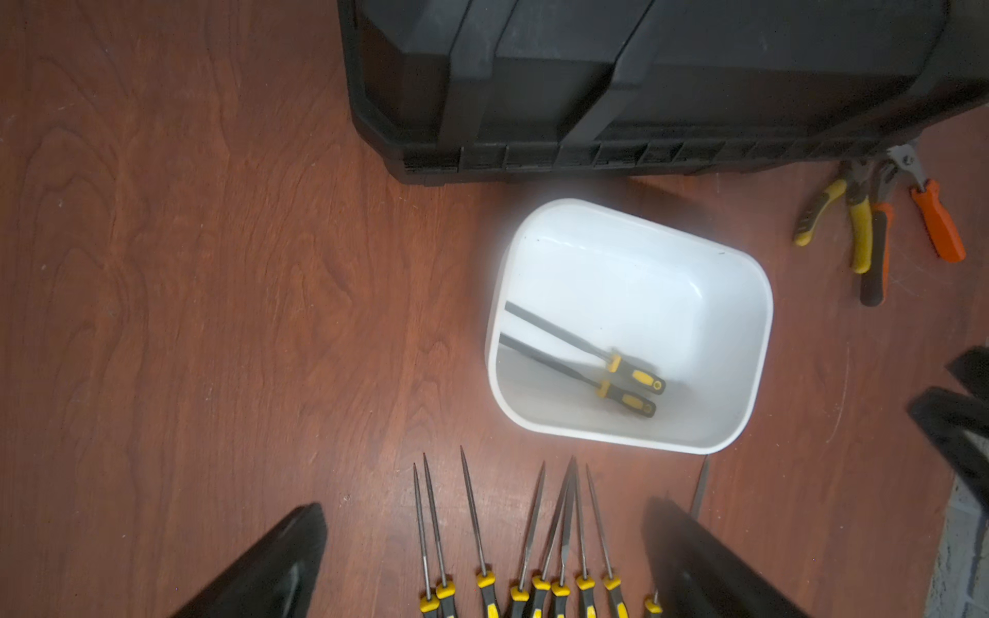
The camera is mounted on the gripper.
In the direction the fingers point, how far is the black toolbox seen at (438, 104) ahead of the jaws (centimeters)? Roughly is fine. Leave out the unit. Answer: 12
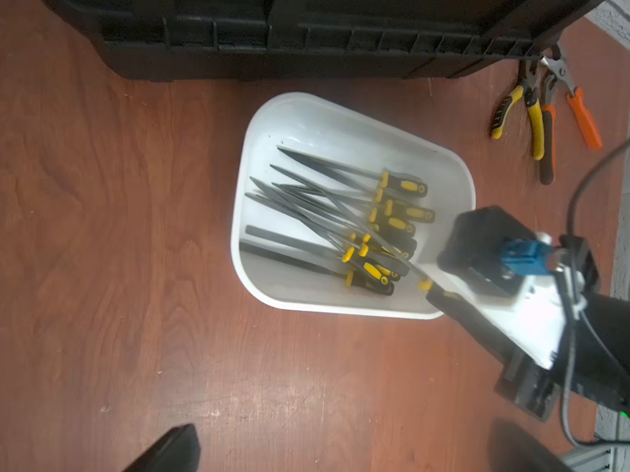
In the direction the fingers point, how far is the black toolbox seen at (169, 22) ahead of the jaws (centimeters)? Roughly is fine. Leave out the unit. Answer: 14
